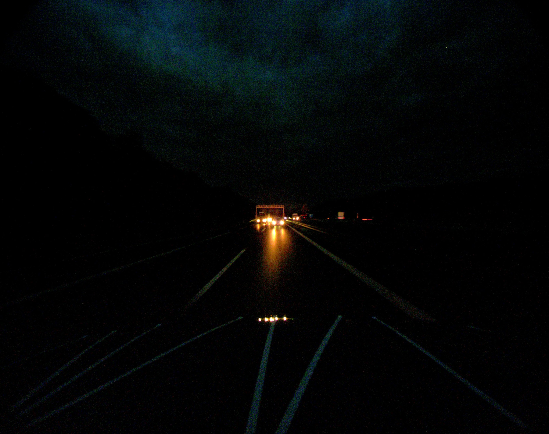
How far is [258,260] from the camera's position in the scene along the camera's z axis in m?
7.54

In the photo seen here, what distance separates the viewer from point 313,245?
10.9m

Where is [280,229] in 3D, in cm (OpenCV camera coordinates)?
(69, 133, 2464)

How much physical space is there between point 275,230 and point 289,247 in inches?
527

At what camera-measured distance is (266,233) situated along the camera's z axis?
1935 cm

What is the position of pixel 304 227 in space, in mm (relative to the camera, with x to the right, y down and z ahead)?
(3656, 996, 24379)

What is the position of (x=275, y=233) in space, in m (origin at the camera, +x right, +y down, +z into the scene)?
(0.03, 1.41, 19.53)

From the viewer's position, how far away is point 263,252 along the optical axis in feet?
30.1

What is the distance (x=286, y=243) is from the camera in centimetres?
1187

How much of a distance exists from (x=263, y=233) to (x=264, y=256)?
37.1 ft

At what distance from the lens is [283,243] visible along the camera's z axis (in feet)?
38.8

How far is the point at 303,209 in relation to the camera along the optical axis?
2300 cm

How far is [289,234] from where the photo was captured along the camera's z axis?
58.2 ft

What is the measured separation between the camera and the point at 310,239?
1353 centimetres
